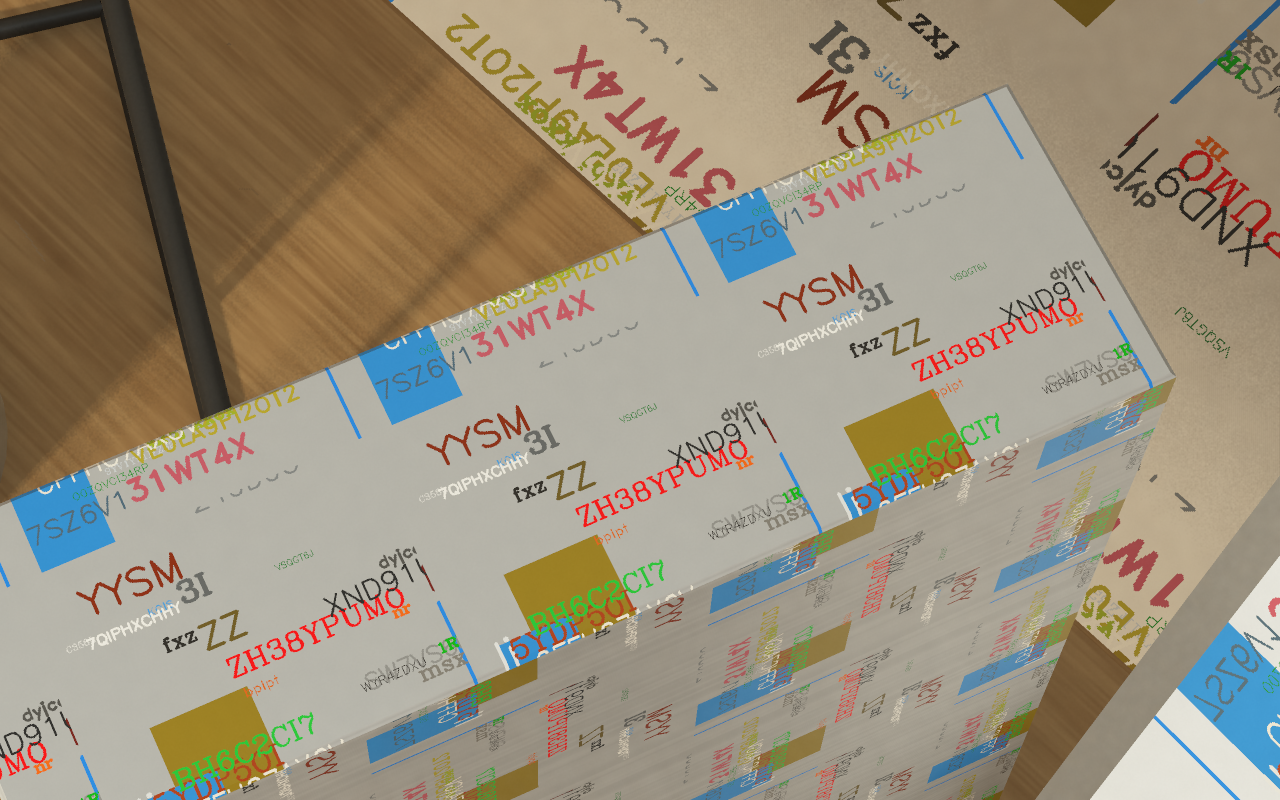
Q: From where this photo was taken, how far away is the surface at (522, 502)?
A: 53.3 cm
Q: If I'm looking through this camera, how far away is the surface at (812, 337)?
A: 54.5 cm
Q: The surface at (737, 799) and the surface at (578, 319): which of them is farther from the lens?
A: The surface at (737, 799)
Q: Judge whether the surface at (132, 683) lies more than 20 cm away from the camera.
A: Yes
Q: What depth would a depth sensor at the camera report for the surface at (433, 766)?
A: 54.9 cm
